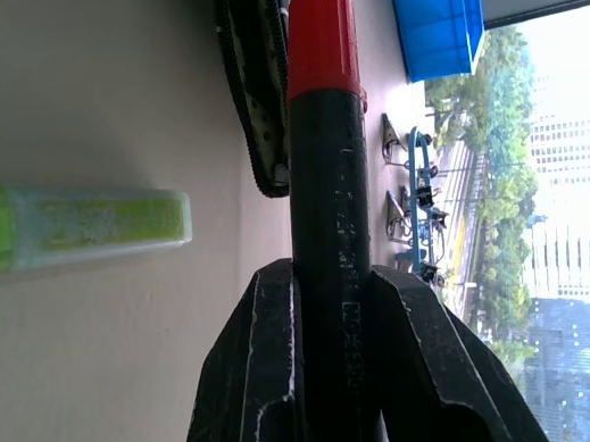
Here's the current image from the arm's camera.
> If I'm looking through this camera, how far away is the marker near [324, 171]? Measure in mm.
Roughly 91 millimetres
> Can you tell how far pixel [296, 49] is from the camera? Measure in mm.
Roughly 100 millimetres
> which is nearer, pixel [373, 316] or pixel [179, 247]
Pixel [373, 316]
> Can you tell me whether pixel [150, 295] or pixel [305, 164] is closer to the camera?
Pixel [305, 164]
